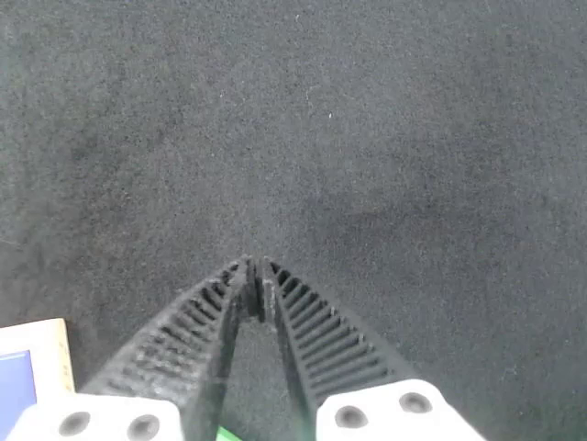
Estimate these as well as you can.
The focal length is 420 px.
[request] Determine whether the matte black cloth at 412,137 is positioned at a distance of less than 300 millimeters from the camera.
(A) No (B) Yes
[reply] B
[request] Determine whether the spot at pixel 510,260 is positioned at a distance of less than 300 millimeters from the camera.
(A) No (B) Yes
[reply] B
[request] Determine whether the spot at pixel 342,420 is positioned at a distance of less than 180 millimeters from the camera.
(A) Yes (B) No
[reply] A
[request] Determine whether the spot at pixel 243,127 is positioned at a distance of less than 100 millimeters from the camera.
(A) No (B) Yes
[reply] A
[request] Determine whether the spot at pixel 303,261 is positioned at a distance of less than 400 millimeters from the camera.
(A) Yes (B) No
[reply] A
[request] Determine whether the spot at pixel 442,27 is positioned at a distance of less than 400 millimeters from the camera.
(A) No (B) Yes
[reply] B
